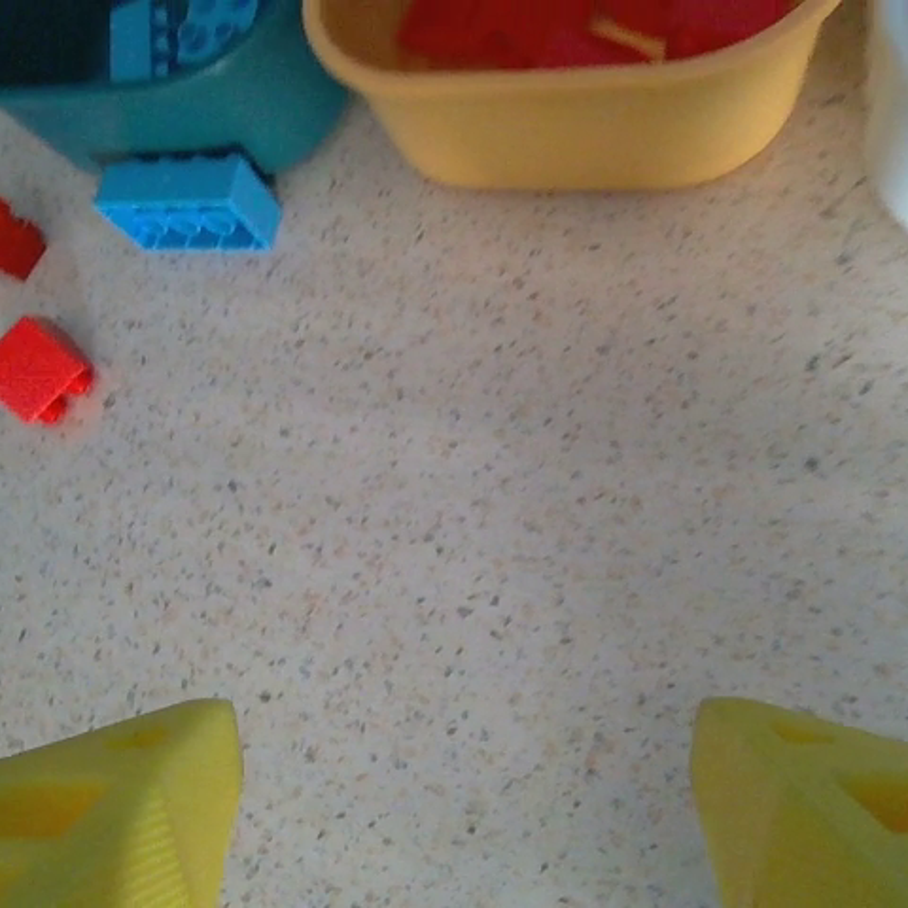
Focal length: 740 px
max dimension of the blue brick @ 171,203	7.0 centimeters.
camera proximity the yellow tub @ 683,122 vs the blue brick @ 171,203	The yellow tub.
